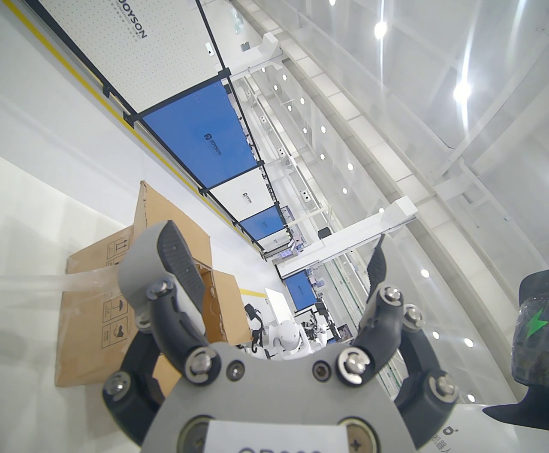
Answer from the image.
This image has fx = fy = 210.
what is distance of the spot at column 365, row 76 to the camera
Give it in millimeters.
5326 millimeters
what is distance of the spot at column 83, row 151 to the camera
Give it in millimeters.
1305 millimeters
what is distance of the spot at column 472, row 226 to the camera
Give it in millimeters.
4439 millimeters
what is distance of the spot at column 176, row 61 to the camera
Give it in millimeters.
1817 millimeters
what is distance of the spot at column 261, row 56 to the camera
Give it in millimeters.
6771 millimeters
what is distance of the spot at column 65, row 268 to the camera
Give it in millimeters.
377 millimeters
